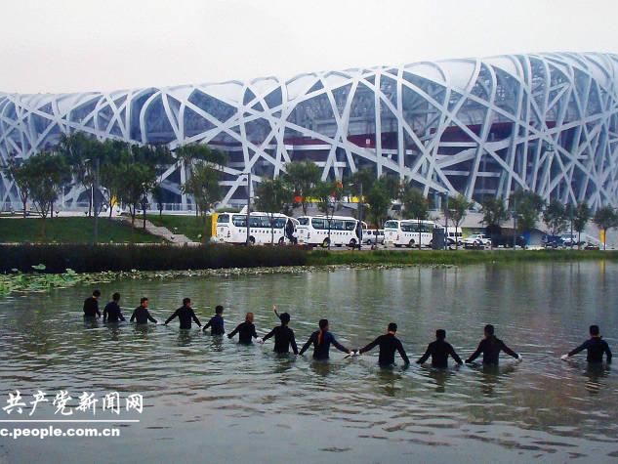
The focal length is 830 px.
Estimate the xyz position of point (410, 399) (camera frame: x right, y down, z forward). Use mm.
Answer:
(1414, 2325, 11550)

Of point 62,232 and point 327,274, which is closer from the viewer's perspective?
point 327,274

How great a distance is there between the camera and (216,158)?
64322 millimetres

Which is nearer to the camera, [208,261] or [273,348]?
[273,348]

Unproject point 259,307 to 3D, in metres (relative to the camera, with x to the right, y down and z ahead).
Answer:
(-1.43, 2.16, 23.79)

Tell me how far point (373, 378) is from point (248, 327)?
3.61 metres

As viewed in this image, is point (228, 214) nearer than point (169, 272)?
No

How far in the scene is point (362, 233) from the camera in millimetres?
62408

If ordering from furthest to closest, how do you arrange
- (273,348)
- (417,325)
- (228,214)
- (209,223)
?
(209,223)
(228,214)
(417,325)
(273,348)

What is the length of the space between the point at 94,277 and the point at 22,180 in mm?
25502

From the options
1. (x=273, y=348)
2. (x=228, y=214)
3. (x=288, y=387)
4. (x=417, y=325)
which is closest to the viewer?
(x=288, y=387)

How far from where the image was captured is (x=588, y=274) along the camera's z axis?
43.9m

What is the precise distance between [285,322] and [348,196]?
2387 inches

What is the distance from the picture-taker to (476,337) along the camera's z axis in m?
18.3

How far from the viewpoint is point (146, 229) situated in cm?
5944

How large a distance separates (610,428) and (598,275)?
34161mm

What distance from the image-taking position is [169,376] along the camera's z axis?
12773 mm

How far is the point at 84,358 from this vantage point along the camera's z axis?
14.2m

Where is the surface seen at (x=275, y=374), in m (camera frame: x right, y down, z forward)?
(-0.53, 2.26, 13.16)

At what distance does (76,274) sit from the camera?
33211 mm

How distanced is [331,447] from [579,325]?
1351 centimetres

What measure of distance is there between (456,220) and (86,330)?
57.9 m

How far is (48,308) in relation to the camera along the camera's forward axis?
22228 mm
